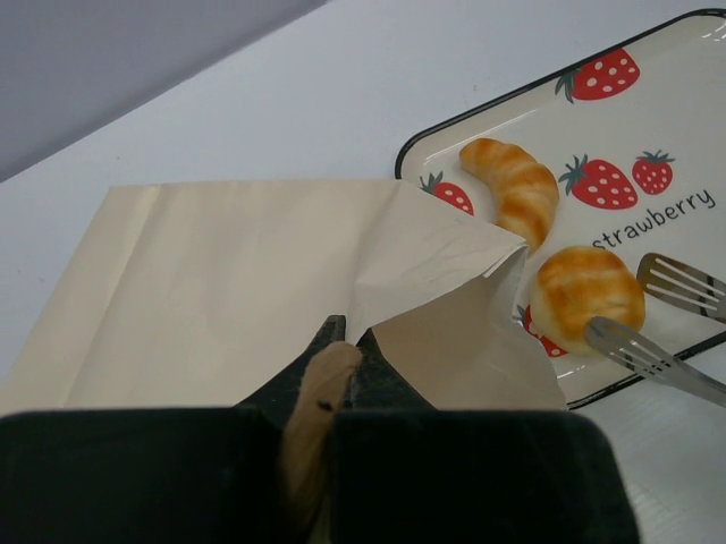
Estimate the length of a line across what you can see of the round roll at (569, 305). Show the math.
True size ~ 7.7 cm
Opposite edges: (533, 325), (632, 273)
Size in pixels = sqrt((632 - 533)**2 + (325 - 273)**2) = 112 px
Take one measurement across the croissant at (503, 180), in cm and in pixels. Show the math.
True size ~ 10.0 cm
Opposite edges: (464, 146), (552, 222)
Size in pixels = sqrt((552 - 464)**2 + (222 - 146)**2) = 116 px
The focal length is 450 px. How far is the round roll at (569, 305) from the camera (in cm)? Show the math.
Depth = focal length * true size / size in pixels = 450 * 7.7 / 112 = 30.9 cm
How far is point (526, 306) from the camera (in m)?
0.354
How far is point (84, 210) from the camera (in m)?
0.448
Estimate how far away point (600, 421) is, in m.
0.323
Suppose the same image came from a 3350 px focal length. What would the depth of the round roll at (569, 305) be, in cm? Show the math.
Depth = focal length * true size / size in pixels = 3350 * 7.7 / 112 = 230.3 cm
